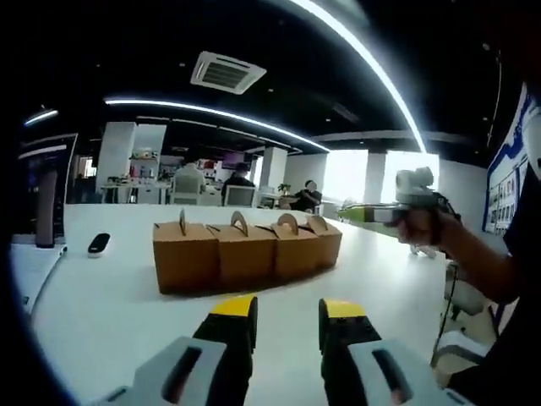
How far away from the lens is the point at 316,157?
5.32 metres

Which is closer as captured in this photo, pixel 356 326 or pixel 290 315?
pixel 356 326

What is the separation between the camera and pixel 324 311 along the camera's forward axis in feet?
0.31

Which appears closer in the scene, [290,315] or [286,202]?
[290,315]

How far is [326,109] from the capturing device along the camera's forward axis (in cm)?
293.4

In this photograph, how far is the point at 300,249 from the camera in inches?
12.65

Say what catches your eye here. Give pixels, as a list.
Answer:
- big white table (101,313)

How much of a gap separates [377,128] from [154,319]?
14.331 ft

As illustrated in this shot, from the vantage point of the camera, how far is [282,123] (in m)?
3.90

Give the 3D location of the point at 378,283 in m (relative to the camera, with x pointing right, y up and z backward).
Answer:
(0.205, -0.145, -0.332)

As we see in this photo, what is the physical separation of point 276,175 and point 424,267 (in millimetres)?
5370

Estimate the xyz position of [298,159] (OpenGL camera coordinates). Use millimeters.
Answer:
(497, 1981, -5869)

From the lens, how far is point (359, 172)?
14.557 feet

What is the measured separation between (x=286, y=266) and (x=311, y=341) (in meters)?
0.15

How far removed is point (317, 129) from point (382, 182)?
6.954 feet

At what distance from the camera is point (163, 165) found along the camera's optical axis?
444.5 cm

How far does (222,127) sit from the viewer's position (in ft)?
14.22

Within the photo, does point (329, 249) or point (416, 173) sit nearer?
point (416, 173)
